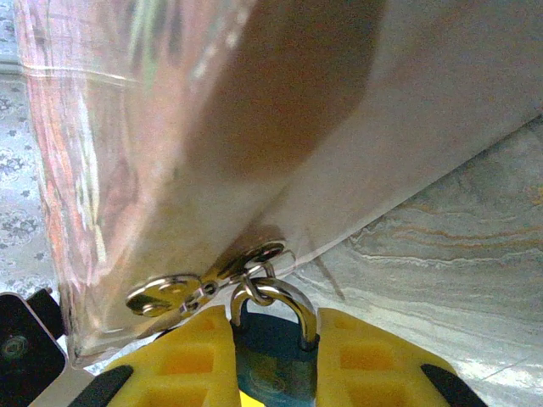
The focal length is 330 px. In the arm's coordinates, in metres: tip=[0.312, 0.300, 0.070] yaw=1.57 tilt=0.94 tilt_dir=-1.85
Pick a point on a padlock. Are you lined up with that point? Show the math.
Padlock: pixel (273, 364)
Spot straight below the gripper: (276, 329)
Offset right in the image ≈ 0.008 m
Offset up in the image ≈ -0.004 m
Image right, in the arm's axes = (cos(yaw), sin(yaw)) = (cos(1.57), sin(1.57)) = (0.001, 1.000)
Image up, in the arm's axes = (-sin(yaw), cos(yaw)) = (-1.000, 0.001)
Move = offset right × image right + offset up × image up = 0.008 × (0.001, 1.000) + (-0.004) × (-1.000, 0.001) = (0.004, 0.008) m
New position = tip + move = (0.312, 0.300) + (0.004, 0.008) = (0.316, 0.308) m
Length of the move = √(0.004² + 0.008²) = 0.009 m
Lined up (within 0.02 m)? 0.009 < 0.02, so yes
